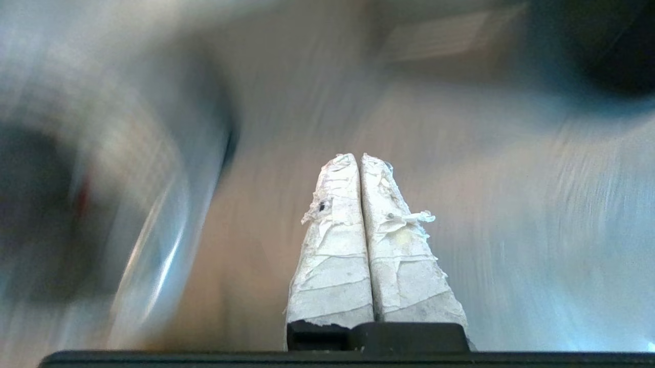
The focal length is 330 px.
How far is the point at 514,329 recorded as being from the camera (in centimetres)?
80.3

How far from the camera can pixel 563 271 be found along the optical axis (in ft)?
2.50

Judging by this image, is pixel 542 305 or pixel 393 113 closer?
pixel 393 113

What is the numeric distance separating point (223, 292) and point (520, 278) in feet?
2.13

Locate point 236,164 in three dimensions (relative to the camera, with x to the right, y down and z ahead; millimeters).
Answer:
(-156, -33, 554)

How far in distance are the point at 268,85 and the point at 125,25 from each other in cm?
21.5

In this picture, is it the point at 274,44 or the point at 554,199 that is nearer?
the point at 274,44

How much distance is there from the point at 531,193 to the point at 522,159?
0.270 feet

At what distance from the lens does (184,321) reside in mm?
635

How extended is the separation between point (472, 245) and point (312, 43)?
50.6 centimetres

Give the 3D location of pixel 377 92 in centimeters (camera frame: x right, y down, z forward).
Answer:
(8.1, -15.4, 55.3)

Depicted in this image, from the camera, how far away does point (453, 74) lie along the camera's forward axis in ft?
1.86

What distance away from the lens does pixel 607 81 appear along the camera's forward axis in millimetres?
622

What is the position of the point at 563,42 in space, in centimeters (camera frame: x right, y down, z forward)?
(41.5, -25.3, 58.3)

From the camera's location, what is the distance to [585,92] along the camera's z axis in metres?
0.62

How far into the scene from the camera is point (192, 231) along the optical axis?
0.58 m

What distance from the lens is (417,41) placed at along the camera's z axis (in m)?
0.54

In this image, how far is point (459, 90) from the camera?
577 millimetres

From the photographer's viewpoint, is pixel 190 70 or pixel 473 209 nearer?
pixel 190 70

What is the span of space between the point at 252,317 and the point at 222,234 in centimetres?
19.5

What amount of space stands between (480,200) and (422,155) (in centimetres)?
16.4
